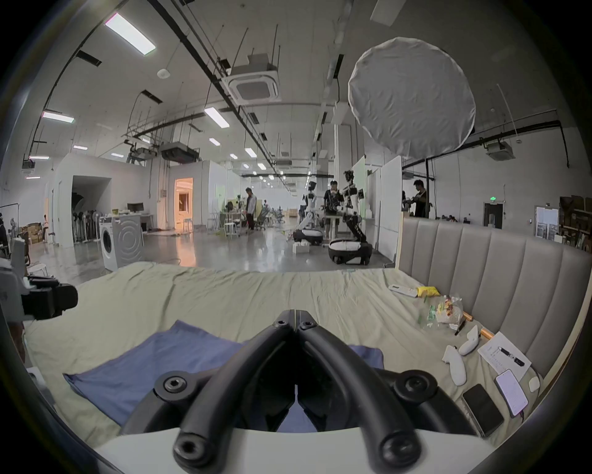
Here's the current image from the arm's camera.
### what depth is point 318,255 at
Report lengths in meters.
Roughly 3.257 m.

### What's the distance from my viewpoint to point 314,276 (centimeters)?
About 97.3 cm from the camera.

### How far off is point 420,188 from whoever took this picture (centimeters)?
Approximately 332.0 cm.

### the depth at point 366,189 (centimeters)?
370.4 cm from the camera.

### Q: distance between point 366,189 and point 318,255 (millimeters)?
My estimate is 1924 mm.

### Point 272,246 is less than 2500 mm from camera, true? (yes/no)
No.

